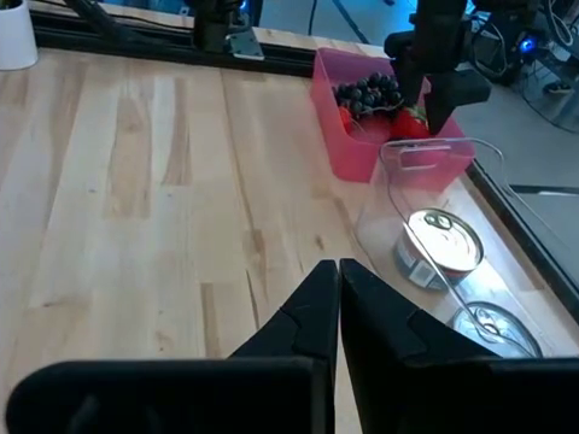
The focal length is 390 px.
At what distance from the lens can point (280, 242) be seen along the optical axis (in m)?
0.41

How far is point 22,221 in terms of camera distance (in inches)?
14.28

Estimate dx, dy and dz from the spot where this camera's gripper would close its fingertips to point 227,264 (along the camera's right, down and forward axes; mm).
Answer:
(-74, 28, 270)

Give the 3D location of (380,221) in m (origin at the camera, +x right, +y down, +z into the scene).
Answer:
(0.100, 0.005, 0.425)

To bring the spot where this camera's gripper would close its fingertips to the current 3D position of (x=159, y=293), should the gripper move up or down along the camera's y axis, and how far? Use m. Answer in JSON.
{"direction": "down", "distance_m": 0.048}

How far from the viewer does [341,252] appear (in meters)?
0.42

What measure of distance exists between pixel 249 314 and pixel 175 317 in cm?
6.2

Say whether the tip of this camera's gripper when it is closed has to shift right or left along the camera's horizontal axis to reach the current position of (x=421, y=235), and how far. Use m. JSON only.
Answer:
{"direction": "right", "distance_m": 0.121}

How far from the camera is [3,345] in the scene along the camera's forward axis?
0.29m

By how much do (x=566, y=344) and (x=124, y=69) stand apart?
2.161 feet

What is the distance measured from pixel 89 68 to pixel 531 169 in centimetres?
256.1

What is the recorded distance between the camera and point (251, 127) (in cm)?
54.6

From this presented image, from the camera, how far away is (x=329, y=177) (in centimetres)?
50.5

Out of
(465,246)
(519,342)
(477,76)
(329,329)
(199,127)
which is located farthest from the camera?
(199,127)

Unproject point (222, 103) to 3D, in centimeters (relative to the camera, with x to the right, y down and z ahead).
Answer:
(-9.6, -16.5, 57.1)

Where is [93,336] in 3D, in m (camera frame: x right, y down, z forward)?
(-0.149, 0.092, 0.306)

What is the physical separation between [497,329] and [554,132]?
3191mm

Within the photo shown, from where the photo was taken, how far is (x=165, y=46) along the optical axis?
60.8 centimetres

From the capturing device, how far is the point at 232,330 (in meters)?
0.33

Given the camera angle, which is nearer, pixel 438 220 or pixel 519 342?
pixel 519 342

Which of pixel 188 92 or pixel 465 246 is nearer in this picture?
pixel 465 246

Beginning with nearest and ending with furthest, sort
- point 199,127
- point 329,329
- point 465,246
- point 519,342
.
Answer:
1. point 329,329
2. point 519,342
3. point 465,246
4. point 199,127

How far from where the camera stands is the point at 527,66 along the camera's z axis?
326.1 centimetres

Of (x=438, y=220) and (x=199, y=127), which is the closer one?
(x=438, y=220)

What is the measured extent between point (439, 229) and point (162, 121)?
364 mm

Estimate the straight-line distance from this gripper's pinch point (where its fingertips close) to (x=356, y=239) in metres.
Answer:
0.34

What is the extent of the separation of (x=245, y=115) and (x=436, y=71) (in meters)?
0.26
